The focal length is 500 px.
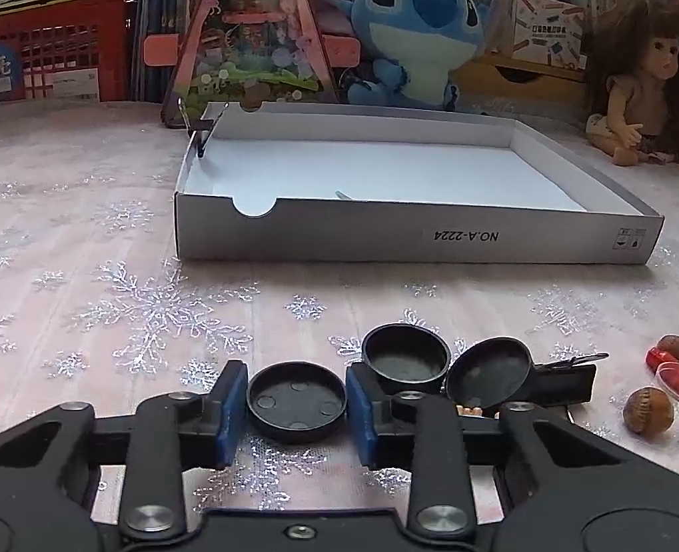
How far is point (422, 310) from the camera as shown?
22.4cm

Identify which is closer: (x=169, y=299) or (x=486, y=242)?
(x=169, y=299)

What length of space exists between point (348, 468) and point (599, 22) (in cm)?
64.8

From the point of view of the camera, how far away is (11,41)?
0.448m

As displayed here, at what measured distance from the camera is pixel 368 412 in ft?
0.372

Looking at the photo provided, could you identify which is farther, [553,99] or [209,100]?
[553,99]

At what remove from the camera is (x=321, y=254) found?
0.246 meters

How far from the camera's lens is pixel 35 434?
0.079 m

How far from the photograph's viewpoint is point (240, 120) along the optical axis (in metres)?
0.419

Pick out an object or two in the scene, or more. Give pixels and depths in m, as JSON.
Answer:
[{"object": "upturned black lid", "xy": [297, 401], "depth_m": 0.162}, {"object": "shallow grey box", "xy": [410, 238], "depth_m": 0.249}]

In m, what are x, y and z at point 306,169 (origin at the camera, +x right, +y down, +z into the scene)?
(-0.024, -0.080, 0.365)

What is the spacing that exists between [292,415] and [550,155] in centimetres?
35.7

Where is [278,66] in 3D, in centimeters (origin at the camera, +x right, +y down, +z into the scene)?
(-5.9, -21.0, 46.6)

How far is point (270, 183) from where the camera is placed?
0.331m

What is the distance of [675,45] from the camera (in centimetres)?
49.5

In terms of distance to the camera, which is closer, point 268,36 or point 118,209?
point 118,209

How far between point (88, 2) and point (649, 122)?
2.341ft

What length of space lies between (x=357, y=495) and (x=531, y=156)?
1.278ft
